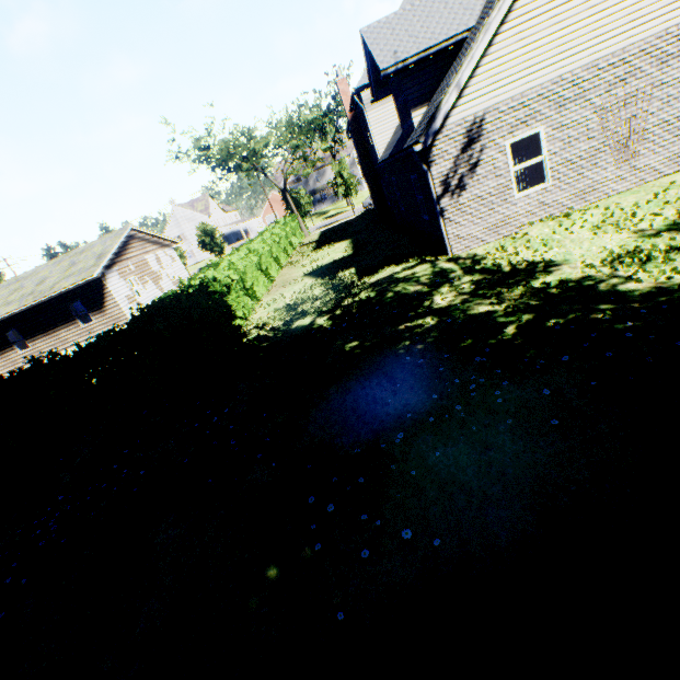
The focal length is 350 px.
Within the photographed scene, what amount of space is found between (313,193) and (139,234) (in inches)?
1947

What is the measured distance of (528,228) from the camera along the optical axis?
9.75 meters

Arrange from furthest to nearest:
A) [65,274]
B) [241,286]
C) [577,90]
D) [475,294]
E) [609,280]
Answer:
[65,274], [241,286], [577,90], [475,294], [609,280]

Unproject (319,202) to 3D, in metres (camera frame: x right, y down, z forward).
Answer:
(-4.19, -28.01, 71.30)

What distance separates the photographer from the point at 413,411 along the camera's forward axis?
17.5 ft

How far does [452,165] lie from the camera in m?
9.96

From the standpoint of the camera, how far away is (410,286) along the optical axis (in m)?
9.43

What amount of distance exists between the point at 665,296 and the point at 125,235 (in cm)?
2755

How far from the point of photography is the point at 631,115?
9499 mm

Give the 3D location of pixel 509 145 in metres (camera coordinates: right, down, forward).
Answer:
(4.85, -5.56, 10.04)

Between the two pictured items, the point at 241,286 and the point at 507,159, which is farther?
the point at 241,286

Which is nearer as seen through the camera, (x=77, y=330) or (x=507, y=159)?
(x=507, y=159)

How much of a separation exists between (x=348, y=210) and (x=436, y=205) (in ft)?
164

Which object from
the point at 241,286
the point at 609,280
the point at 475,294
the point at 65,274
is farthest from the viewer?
the point at 65,274

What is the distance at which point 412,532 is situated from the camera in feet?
11.9

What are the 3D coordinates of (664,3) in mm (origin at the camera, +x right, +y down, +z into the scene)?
(7881, -8164, 8567)

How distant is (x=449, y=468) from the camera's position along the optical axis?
13.6 ft

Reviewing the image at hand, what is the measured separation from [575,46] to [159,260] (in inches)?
1084

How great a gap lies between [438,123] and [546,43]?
126 inches

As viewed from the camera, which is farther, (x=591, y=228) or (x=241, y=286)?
(x=241, y=286)

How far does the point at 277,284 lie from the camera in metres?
19.1

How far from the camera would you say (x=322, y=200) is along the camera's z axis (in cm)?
7124

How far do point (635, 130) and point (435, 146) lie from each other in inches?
215
